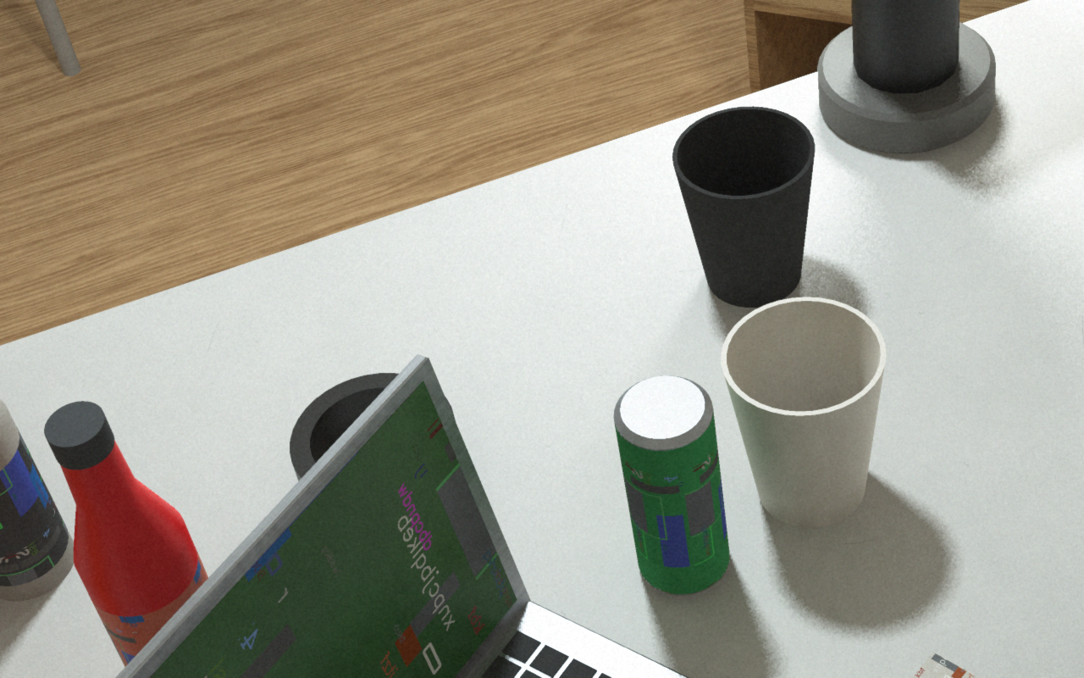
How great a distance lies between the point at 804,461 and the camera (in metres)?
1.071

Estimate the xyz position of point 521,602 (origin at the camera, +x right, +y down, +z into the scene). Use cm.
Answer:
(-1.2, 15.0, 109.7)

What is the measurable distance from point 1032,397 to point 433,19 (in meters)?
1.918

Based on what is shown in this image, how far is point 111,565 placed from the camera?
3.210 ft

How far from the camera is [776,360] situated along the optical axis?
1.120 m

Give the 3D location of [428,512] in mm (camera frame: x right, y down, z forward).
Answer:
(-60, 91, 1013)

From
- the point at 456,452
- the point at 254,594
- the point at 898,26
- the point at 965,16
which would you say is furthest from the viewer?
the point at 965,16

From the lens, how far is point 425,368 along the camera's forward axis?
3.242 ft

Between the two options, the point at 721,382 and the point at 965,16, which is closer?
the point at 721,382

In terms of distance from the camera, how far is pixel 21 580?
3.793ft

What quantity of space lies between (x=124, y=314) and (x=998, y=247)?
593 mm

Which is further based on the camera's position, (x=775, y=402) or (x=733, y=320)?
(x=733, y=320)

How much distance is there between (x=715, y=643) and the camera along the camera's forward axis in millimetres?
1077

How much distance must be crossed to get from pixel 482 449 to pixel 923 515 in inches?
10.76

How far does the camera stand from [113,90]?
2.944 m

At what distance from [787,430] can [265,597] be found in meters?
0.301

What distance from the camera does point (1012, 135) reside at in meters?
1.340
